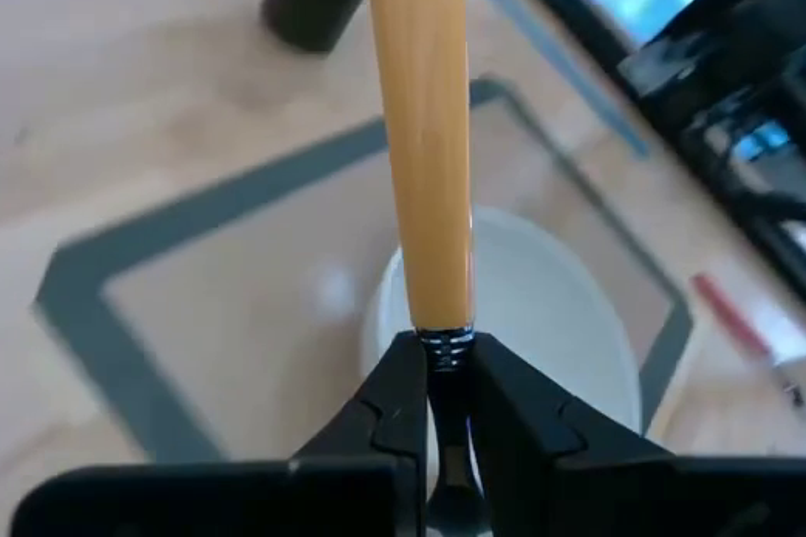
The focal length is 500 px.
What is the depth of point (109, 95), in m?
0.269
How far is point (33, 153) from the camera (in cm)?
23.5
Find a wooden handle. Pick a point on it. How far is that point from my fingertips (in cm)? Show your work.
Where the fingertips would meet: at (441, 351), depth ~ 11.0 cm
Wooden handle: at (416, 5), depth ~ 8.4 cm
Ahead = object depth - fingertip depth = 8.4 - 11.0 = -2.6 cm
Right of the fingertips ~ -0.6 cm
Down from the fingertips ~ -6.3 cm
Straight-line distance = sqrt(ahead**2 + right**2 + down**2) = sqrt((-2.6)**2 + (-0.6)**2 + (-6.3)**2) = 6.8 cm
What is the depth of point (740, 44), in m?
0.522
